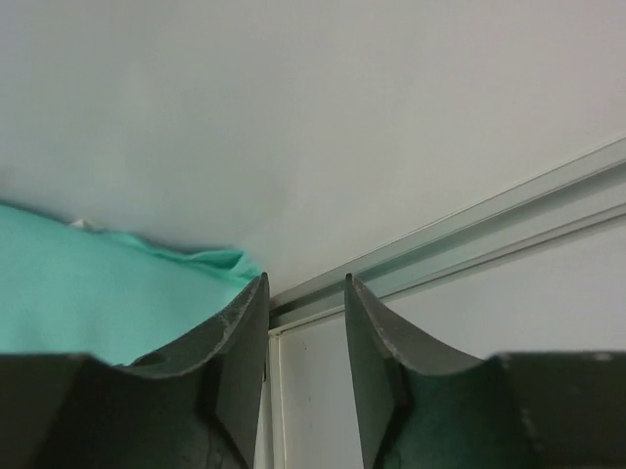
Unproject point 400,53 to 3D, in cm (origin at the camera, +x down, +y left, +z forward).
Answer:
(-5.6, -2.7, 11.6)

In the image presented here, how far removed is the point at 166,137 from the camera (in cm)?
14.2

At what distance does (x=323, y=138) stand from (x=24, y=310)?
147mm

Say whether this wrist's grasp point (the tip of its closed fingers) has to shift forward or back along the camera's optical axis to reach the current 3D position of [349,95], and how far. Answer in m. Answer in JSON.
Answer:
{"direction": "back", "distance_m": 0.018}

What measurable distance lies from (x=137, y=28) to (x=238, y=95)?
3.4cm

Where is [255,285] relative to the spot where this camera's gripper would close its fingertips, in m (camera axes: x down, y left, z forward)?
(-0.003, 0.018, -0.013)

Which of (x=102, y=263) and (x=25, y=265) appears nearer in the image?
(x=25, y=265)

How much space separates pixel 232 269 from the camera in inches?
9.58

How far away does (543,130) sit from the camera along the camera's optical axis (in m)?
0.157

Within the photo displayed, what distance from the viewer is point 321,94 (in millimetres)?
129

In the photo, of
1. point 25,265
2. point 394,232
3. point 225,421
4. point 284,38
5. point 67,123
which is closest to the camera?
point 225,421

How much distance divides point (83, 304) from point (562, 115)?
0.734 ft

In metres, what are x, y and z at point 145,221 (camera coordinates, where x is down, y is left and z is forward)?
(-0.007, 0.086, 0.198)

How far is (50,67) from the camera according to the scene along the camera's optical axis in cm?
11.1

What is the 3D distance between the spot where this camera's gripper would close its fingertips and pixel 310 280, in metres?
0.160

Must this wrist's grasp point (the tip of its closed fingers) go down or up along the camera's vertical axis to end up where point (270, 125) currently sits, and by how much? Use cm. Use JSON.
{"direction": "up", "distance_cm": 6.1}

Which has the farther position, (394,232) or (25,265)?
(394,232)

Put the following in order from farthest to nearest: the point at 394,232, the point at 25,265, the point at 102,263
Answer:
1. the point at 394,232
2. the point at 102,263
3. the point at 25,265

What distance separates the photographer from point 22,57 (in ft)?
0.351

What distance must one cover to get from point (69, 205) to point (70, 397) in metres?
0.174

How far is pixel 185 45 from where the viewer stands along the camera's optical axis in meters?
0.108

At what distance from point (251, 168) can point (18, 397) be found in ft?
0.456

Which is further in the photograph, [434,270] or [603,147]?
[434,270]

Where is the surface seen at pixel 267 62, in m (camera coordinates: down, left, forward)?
(-0.053, 0.013, 0.115)

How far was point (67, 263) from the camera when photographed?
176mm

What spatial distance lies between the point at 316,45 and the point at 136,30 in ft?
0.163

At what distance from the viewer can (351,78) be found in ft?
0.407
